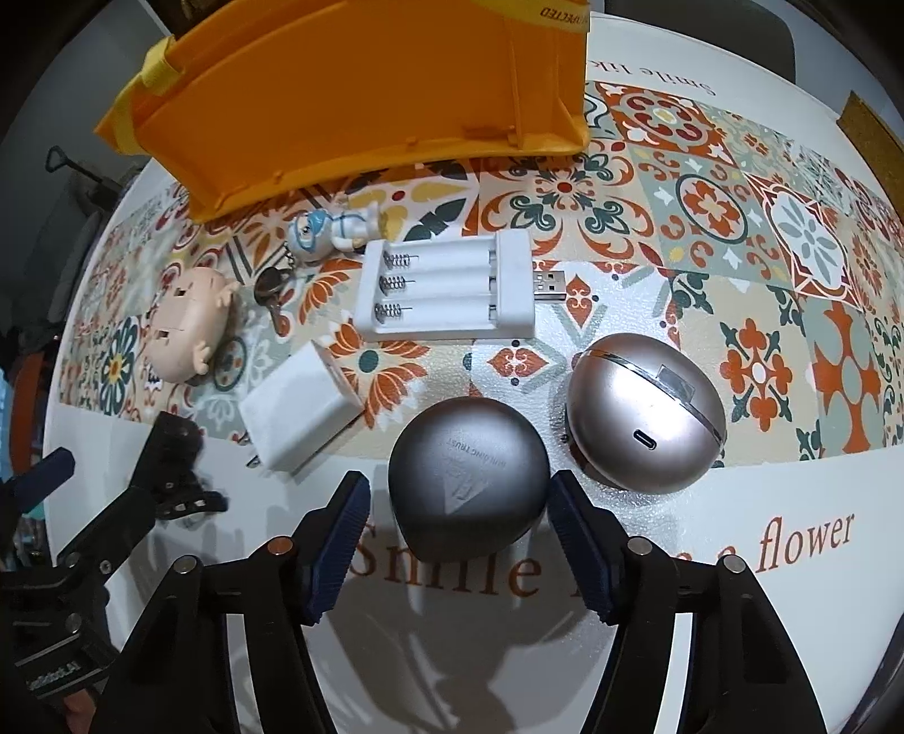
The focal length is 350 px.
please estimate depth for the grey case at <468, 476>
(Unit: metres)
0.103 metres

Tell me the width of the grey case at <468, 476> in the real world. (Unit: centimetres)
5.2 centimetres

